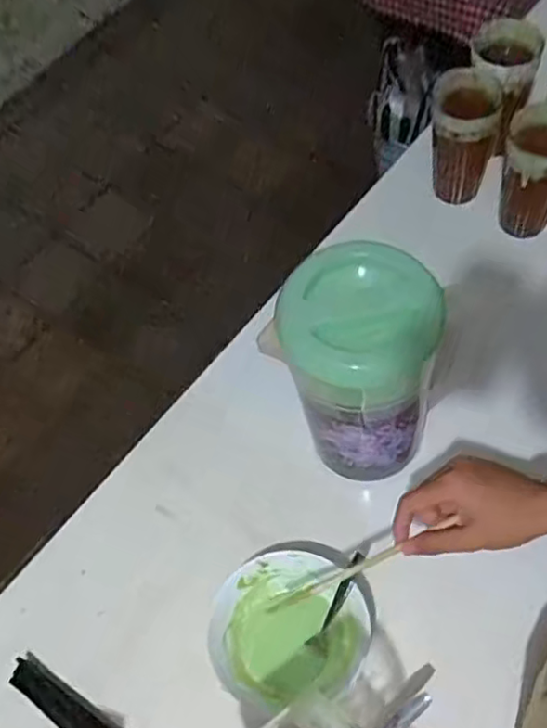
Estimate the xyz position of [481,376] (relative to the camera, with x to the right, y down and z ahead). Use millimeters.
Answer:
(300, 23, 910)

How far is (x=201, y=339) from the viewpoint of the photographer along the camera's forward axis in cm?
206.3

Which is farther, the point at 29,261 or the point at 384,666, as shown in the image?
the point at 29,261

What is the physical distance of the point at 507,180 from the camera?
2.468 ft

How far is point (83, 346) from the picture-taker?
6.426 ft

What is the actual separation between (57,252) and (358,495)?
153.7 cm

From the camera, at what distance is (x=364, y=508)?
2.251 ft

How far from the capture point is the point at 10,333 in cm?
187.3

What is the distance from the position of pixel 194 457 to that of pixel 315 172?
1297 mm

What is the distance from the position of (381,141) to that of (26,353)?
1.066 meters

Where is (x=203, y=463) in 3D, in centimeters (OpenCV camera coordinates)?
(-7.1, 11.1, 69.6)

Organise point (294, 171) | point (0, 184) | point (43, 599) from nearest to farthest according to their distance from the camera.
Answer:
point (43, 599) < point (294, 171) < point (0, 184)

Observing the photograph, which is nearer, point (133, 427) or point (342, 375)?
point (342, 375)

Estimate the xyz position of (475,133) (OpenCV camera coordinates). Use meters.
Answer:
(0.224, -0.240, 0.745)

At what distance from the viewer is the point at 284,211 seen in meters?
1.944

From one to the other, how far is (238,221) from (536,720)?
1705 millimetres

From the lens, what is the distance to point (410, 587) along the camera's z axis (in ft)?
1.891

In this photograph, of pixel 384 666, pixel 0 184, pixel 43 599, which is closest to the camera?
pixel 384 666

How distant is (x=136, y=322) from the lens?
2049 millimetres

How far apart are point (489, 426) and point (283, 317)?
0.922 feet

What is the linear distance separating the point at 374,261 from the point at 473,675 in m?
0.375

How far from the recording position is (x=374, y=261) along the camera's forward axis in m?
0.518

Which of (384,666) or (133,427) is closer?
(384,666)
